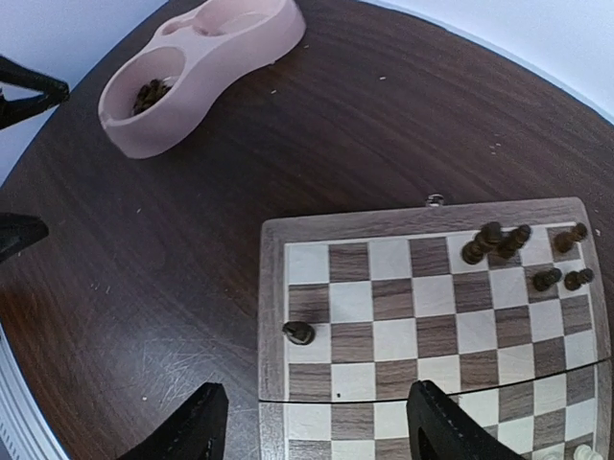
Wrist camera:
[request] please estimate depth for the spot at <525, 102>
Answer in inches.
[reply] About 11.5 in.
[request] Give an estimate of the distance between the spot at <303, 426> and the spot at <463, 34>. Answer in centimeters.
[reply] About 47.5 cm.
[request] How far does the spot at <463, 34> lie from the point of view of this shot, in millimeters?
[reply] About 349 mm.
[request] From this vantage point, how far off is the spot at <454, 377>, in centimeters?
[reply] About 19.8 cm.
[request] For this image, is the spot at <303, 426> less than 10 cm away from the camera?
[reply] No.
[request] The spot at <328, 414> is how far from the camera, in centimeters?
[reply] About 20.4 cm.
